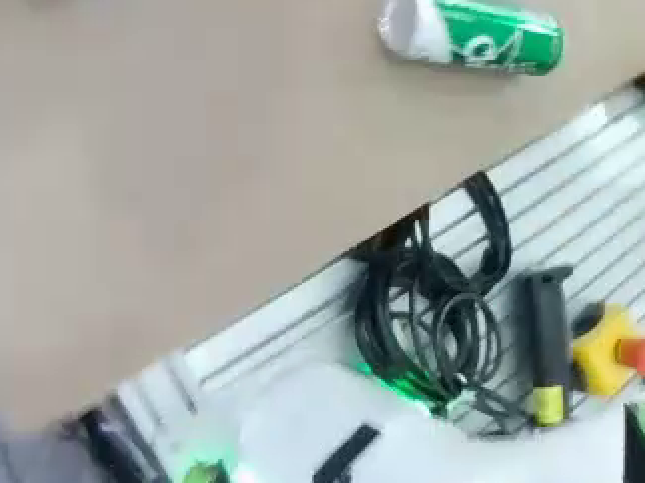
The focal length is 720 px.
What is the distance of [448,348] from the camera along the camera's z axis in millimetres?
673

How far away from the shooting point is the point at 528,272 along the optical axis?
0.737 m

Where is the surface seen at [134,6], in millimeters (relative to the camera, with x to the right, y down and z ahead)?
(-117, -142, 415)

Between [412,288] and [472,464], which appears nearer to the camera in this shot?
[472,464]

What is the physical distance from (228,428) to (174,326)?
0.185 m

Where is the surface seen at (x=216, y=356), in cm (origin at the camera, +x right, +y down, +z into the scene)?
(-8.9, 9.5, 59.1)

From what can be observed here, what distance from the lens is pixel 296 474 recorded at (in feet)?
1.692

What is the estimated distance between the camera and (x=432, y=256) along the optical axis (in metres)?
0.653

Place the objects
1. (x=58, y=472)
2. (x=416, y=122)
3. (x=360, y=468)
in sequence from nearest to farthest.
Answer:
(x=360, y=468), (x=416, y=122), (x=58, y=472)

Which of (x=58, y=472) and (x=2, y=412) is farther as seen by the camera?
(x=58, y=472)

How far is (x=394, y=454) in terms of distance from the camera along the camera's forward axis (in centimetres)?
44.2

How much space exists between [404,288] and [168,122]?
11.70 inches

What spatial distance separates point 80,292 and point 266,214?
0.128m

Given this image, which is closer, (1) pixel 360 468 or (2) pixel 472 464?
(2) pixel 472 464

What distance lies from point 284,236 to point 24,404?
19.6cm

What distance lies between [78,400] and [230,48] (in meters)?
0.236

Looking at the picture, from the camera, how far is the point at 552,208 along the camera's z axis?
2.456ft

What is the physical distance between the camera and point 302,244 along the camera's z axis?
1.564 feet

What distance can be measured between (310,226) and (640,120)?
533 millimetres

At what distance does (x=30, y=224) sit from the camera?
396 millimetres

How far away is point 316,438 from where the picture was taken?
1.698 feet

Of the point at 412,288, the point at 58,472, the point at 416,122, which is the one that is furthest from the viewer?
the point at 58,472

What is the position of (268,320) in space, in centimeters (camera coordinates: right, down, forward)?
(-4.7, 6.7, 61.0)
